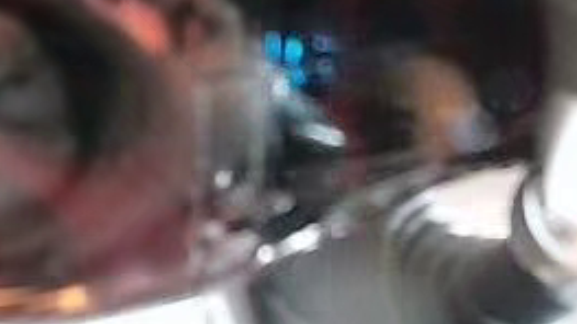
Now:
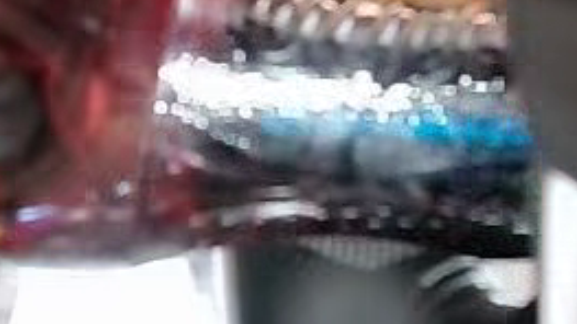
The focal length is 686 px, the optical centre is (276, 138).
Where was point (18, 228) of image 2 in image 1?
moved
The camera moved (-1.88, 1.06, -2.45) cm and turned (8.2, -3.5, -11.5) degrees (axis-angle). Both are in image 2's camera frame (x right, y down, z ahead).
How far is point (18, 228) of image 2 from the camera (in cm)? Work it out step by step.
Match in image 1: it moved, so can't triangulate
Depth by eye ≈ 10.1 cm
